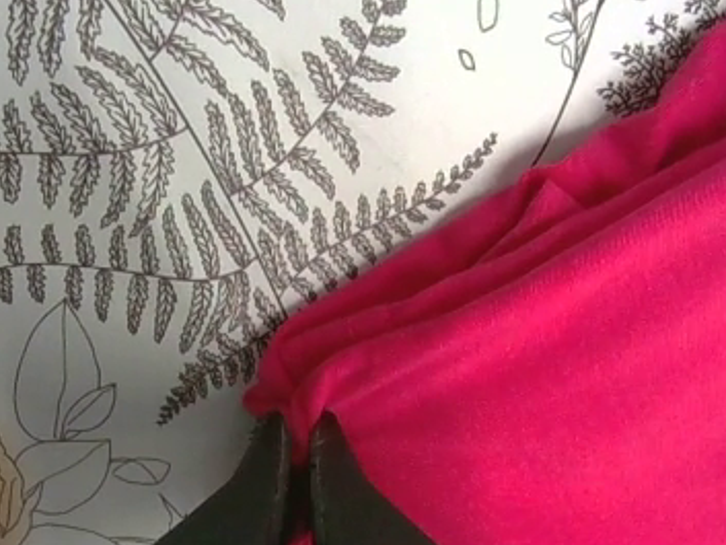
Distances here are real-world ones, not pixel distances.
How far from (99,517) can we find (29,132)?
70 mm

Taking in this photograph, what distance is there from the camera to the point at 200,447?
0.15 meters

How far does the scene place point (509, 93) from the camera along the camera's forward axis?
0.15m

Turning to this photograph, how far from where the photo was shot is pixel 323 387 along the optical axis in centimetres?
13.5

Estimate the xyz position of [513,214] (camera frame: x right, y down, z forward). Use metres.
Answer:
(0.027, -0.010, 0.147)

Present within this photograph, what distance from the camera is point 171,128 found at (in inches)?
4.92

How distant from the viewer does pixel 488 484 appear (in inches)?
6.00

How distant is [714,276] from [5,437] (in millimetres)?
127

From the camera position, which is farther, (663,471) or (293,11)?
(663,471)

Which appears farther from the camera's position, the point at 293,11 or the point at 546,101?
the point at 546,101

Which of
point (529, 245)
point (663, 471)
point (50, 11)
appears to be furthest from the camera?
point (663, 471)

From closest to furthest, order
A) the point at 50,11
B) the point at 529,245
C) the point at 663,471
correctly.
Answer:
1. the point at 50,11
2. the point at 529,245
3. the point at 663,471

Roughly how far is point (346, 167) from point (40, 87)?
0.05 m

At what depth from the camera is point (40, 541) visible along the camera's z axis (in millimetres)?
139

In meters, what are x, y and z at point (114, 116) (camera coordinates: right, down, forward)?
(-0.038, -0.023, 0.121)

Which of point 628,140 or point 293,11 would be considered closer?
point 293,11

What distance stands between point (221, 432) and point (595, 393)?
0.229 feet

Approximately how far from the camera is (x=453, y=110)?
0.470ft

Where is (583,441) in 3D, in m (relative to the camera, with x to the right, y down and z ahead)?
(0.042, 0.032, 0.156)

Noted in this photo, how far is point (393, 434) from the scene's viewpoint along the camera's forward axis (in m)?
0.14

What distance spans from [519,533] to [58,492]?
0.09 meters

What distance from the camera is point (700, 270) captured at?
0.15m

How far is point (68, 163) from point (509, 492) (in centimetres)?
9.9
